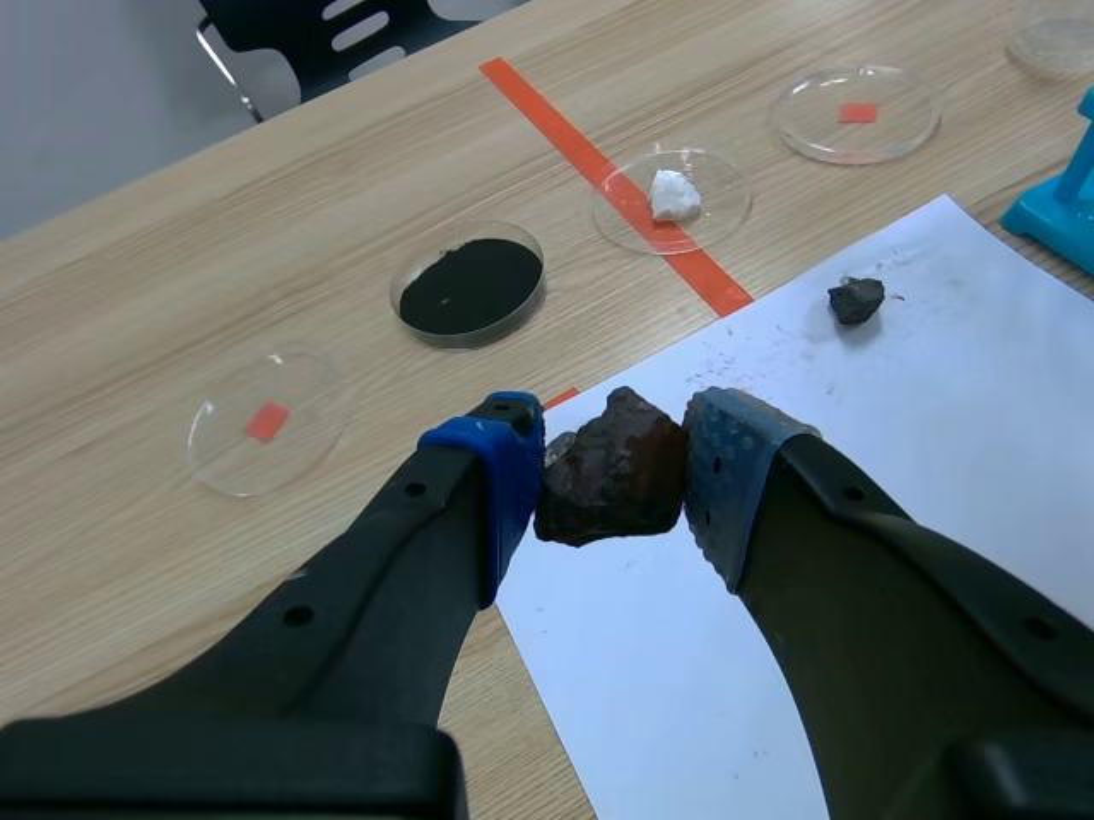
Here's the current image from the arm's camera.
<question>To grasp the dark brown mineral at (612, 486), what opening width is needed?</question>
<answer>around 0.027 metres</answer>
